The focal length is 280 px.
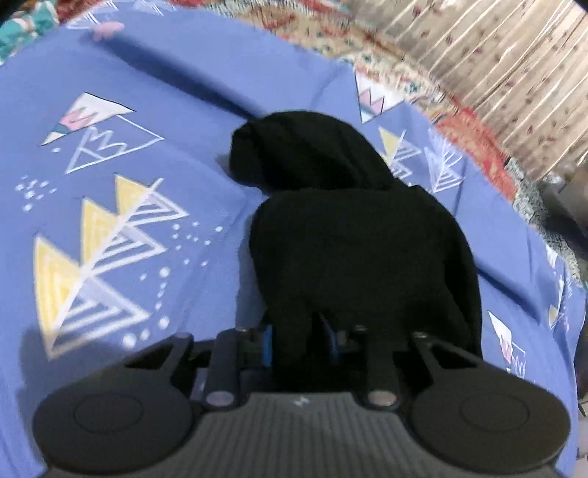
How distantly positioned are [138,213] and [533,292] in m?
0.622

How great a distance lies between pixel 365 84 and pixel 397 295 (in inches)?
12.75

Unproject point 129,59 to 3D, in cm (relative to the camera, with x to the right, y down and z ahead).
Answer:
(-23.3, -26.4, 24.7)

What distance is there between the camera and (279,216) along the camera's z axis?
0.166 m

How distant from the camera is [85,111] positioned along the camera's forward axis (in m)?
0.179

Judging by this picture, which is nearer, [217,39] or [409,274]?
[409,274]

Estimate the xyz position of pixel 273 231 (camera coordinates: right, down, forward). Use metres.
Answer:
(-0.016, -0.013, 0.164)

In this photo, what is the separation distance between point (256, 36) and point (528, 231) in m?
0.610

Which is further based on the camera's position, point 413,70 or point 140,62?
point 413,70

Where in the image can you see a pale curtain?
(506,59)

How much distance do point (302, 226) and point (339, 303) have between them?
5.0 centimetres

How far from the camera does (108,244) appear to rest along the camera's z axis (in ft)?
0.453

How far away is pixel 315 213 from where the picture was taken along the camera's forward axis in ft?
0.547

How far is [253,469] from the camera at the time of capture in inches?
1.50

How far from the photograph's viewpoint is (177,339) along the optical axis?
87 mm

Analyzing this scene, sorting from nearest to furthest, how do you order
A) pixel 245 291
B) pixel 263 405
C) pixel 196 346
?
1. pixel 263 405
2. pixel 196 346
3. pixel 245 291

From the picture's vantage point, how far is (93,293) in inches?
4.68

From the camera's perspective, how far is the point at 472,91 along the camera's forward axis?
799 millimetres

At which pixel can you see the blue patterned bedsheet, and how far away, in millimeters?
(154, 110), 227 millimeters
